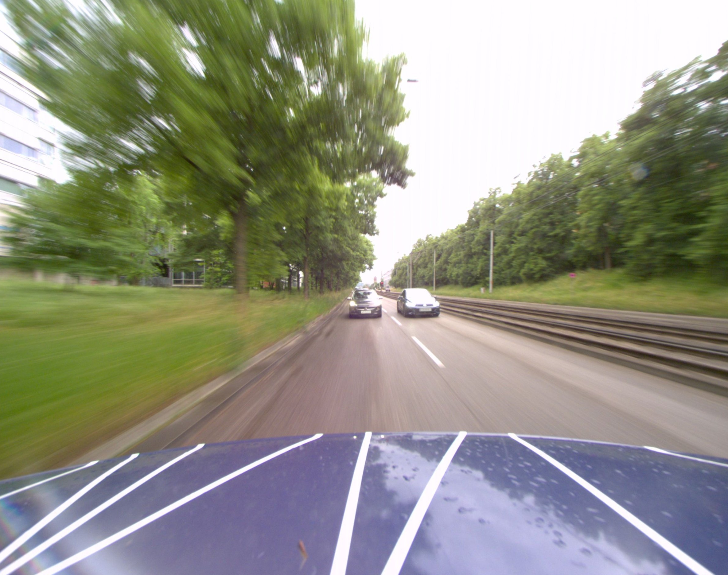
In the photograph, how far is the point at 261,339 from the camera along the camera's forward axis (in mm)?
6516

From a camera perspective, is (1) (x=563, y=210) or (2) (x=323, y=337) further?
(1) (x=563, y=210)

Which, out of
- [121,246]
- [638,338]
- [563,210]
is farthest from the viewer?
[563,210]

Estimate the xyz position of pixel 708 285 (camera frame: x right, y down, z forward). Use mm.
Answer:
(21604, -97, 17100)

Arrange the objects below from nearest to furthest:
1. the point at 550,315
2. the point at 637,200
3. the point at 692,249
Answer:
the point at 550,315, the point at 692,249, the point at 637,200

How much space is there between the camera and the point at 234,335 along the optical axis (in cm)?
536

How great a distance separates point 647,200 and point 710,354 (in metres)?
19.9

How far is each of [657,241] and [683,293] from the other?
4.39 meters

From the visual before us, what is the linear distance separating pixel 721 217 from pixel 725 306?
17.0 ft

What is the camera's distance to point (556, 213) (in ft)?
111

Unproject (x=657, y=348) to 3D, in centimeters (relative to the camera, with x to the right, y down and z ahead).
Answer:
(728, 151, 674)

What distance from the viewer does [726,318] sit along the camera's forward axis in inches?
564

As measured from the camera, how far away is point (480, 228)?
50.3 metres

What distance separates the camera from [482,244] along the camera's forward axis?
161ft

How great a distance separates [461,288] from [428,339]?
50169 millimetres

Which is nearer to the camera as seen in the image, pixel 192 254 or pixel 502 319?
pixel 502 319

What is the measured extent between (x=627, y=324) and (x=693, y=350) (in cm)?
485

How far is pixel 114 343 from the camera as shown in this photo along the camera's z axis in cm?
418

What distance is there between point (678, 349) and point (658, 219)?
66.1 feet

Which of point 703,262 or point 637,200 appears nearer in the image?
point 703,262

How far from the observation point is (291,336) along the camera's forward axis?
26.2 ft

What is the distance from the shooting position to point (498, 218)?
1682 inches

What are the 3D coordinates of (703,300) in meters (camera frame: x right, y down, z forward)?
(20.21, 0.77, 16.19)
